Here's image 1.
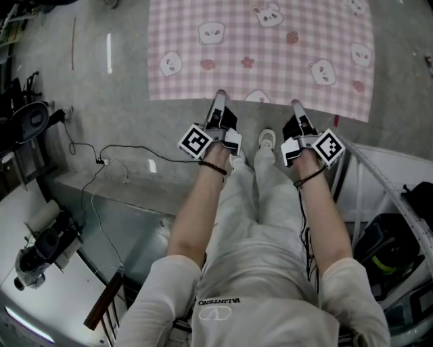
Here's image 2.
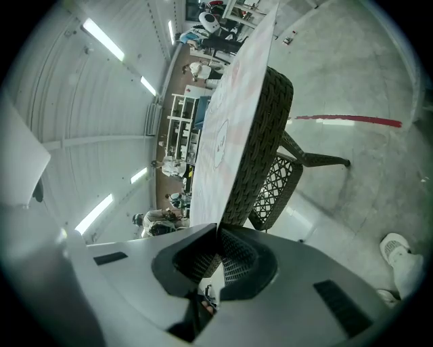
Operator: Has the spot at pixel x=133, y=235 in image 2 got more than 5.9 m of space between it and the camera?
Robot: No
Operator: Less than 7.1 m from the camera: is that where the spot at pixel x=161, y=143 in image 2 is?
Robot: Yes
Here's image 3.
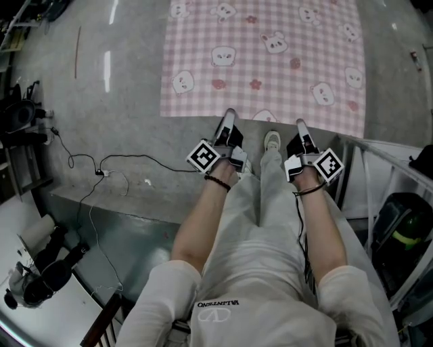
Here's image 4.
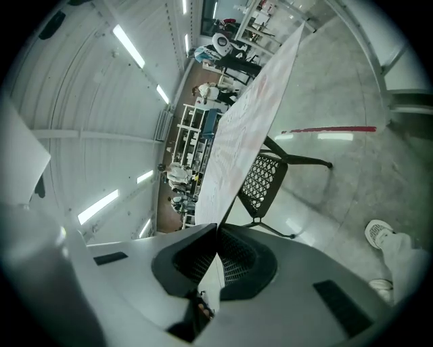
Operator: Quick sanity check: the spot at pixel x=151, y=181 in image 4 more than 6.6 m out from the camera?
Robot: No
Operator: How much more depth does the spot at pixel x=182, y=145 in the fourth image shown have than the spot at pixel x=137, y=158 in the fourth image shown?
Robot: 1.43 m
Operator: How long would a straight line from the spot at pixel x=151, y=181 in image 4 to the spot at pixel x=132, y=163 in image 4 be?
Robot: 1.96 m
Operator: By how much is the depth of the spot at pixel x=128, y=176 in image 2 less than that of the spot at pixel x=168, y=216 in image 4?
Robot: 2.02 m
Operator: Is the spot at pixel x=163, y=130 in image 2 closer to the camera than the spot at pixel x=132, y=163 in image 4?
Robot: No
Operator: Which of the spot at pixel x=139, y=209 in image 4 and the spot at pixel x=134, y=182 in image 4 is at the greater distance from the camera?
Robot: The spot at pixel x=139, y=209 in image 4
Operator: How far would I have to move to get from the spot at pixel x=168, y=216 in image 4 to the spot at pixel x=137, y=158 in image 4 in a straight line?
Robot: 3.54 m
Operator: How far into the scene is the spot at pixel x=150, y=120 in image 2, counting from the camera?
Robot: 3.78 m
